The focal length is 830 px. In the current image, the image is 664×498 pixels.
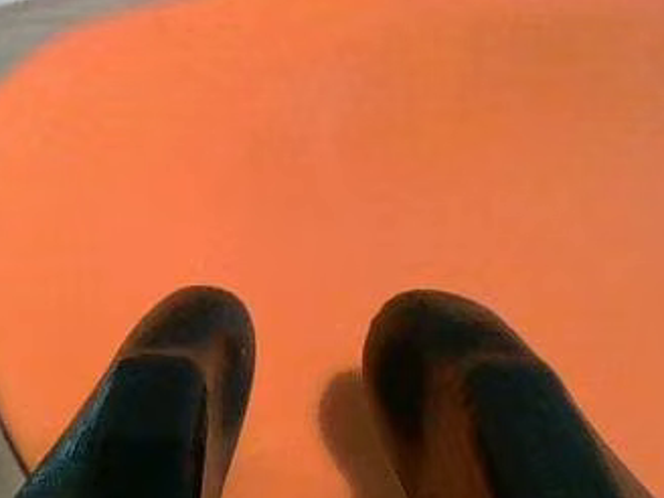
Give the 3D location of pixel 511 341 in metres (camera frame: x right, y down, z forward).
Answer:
(0.018, 0.010, 0.087)

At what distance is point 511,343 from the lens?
0.086 metres

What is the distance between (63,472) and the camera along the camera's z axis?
0.065 metres

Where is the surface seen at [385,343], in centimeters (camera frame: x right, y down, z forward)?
(0.6, 1.1, 9.7)

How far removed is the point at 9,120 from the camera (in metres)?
0.167

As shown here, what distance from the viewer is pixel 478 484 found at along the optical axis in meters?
0.069

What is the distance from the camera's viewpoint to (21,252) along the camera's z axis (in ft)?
0.452

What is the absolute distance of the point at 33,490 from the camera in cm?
6.6

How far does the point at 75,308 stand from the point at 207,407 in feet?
0.205

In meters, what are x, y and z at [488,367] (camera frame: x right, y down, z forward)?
(0.014, 0.011, 0.078)

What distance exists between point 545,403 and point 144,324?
0.047 m

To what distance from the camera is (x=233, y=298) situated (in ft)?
0.335

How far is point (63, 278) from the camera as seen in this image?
5.30 inches

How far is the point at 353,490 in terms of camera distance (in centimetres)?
10.6
